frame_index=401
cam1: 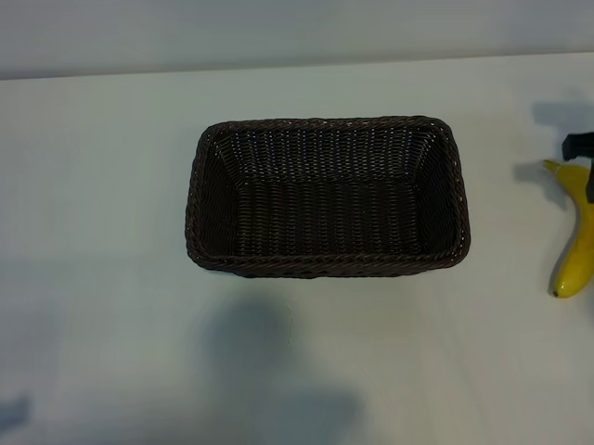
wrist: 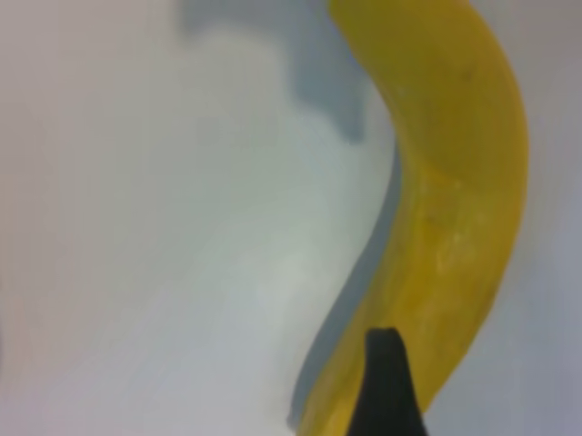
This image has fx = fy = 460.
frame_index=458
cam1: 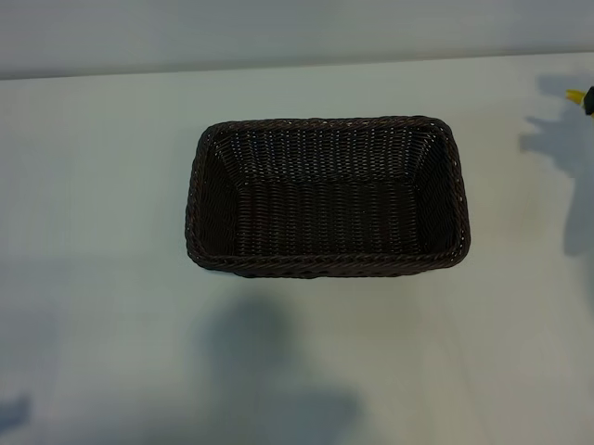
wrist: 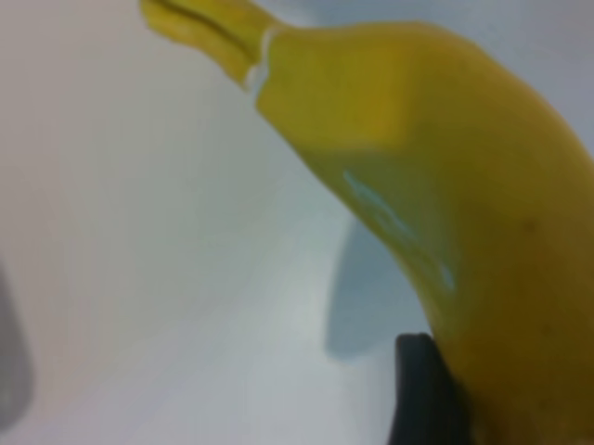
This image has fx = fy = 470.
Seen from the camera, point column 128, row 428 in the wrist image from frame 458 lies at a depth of 9.7 in.
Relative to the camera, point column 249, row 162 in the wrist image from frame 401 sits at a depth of 7.7 in.
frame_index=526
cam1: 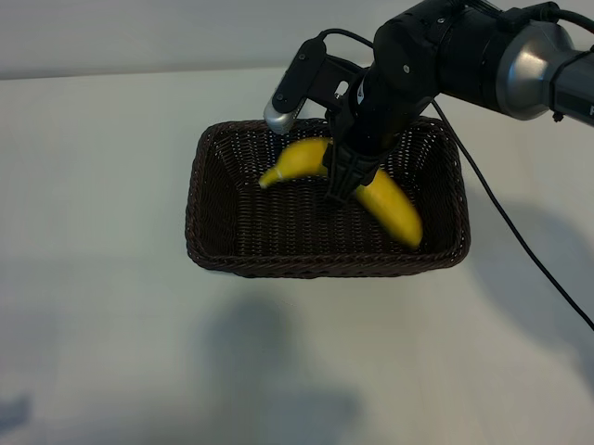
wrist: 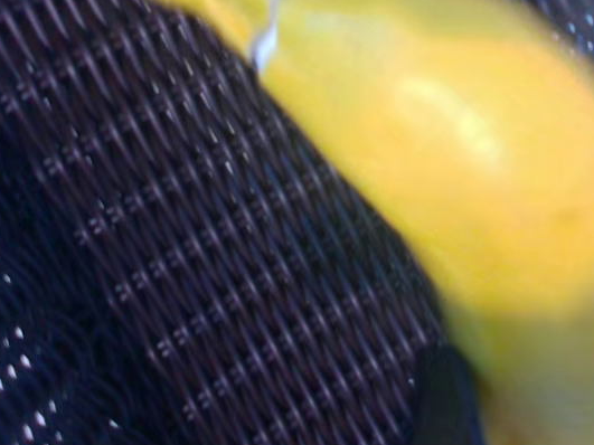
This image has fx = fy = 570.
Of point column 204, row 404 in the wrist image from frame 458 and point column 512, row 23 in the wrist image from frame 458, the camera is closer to point column 512, row 23 in the wrist image from frame 458.
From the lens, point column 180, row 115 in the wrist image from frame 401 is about 7.6 in away.
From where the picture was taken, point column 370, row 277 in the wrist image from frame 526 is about 9.1 in away.
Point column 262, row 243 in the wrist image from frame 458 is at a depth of 8.8 in.
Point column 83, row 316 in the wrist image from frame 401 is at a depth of 8.5 in.
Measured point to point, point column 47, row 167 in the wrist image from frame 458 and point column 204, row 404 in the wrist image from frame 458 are 5.4 in apart.
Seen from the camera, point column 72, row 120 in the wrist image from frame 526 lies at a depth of 8.1 in.
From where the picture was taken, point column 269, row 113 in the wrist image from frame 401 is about 7.6 in away.
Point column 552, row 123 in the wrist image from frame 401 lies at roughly 7.5 in from the camera.
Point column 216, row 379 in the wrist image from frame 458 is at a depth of 9.4 in.
